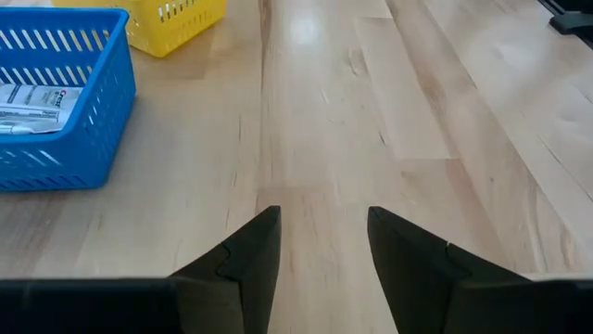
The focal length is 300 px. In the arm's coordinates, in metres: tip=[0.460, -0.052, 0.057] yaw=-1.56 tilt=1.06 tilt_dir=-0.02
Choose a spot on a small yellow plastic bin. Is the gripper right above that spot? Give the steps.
Small yellow plastic bin: at (165, 22)
Where the gripper would land: (313, 280)
Error right in the picture ≈ -0.116 m
Error up in the picture ≈ 0.184 m
Picture right, in the arm's axes = (cos(yaw), sin(yaw)) = (cos(-1.56), sin(-1.56)) = (0.011, -1.000)
Picture up, in the arm's axes = (-sin(yaw), cos(yaw)) = (1.000, 0.011)
Move = error right × picture right + error up × picture up = -0.116 × (0.011, -1.000) + 0.184 × (1.000, 0.011) = (0.183, 0.118) m
Target = tip + move = (0.460, -0.052) + (0.183, 0.118) = (0.643, 0.066) m
Length of the move = √(0.183² + 0.118²) = 0.218 m
Lined up (within 0.02 m)? 0.218 ≥ 0.02, so no
